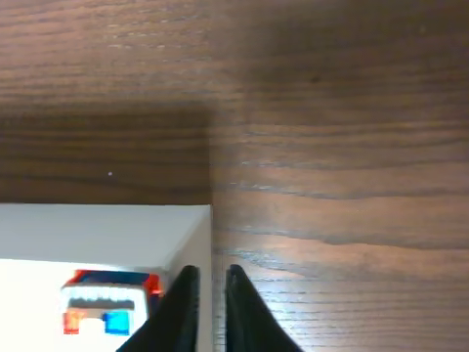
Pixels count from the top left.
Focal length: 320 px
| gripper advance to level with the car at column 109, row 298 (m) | 0.016 |
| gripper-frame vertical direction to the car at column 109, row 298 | down |
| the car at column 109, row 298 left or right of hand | left |
